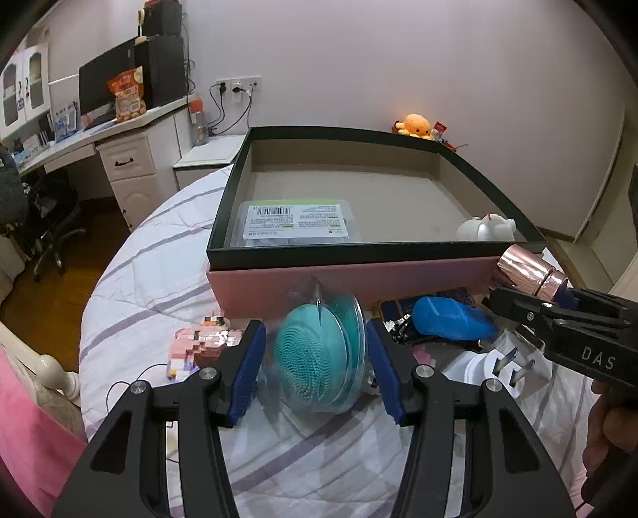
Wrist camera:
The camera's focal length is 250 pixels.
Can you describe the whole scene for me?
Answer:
A black two-jawed gripper with blue pads reaches over a white quilted surface scattered with small household items. Behind them is a big open box with a dark rim and pink sides, holding a labelled clear container and a small white object. In the background there is a white desk with a monitor, a speaker and a snack bag, plus an office chair on a wooden floor.
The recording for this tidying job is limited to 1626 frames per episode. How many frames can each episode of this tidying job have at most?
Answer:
Each episode can have at most 1626 frames.
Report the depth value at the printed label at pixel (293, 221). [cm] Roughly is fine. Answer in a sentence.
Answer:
The printed label at pixel (293, 221) appears at a camera distance of 17 cm.
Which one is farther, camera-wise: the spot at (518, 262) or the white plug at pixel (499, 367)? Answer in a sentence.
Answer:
Between the spot at (518, 262) and the white plug at pixel (499, 367), the one lying at greater depth is the spot at (518, 262).
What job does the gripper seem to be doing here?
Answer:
Sorting small items into a box
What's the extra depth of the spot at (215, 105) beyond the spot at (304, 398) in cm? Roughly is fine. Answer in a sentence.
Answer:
Relative to the spot at (304, 398), the spot at (215, 105) is further back by 98 cm.
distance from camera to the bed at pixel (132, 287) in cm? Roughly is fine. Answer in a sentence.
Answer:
The scene depth at the bed at pixel (132, 287) is 16 cm.
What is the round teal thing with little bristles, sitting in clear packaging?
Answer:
It looks like a silicone scrubbing brush in a clear plastic package.
